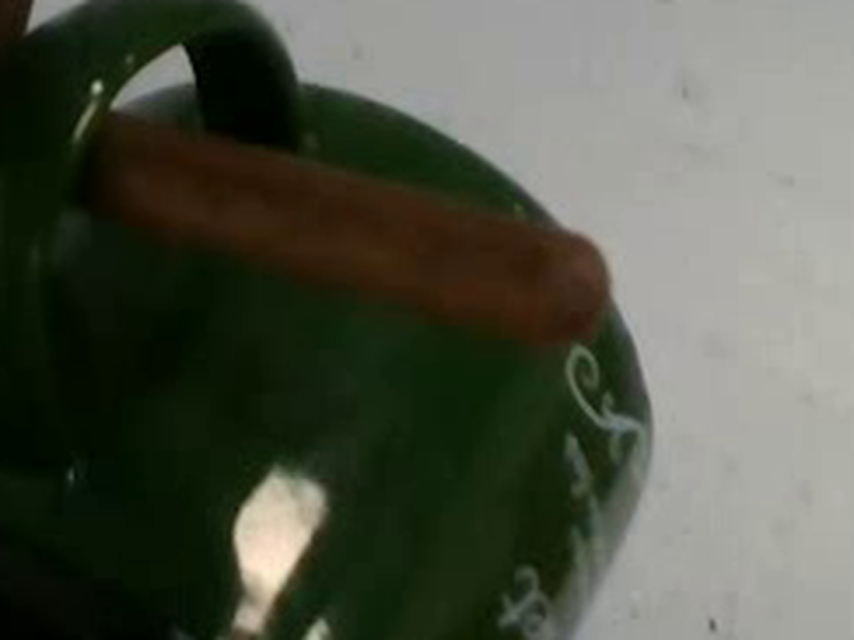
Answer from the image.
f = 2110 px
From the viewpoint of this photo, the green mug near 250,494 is 19 centimeters away.
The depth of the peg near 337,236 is 17 centimeters.
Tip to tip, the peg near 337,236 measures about 4 centimeters.
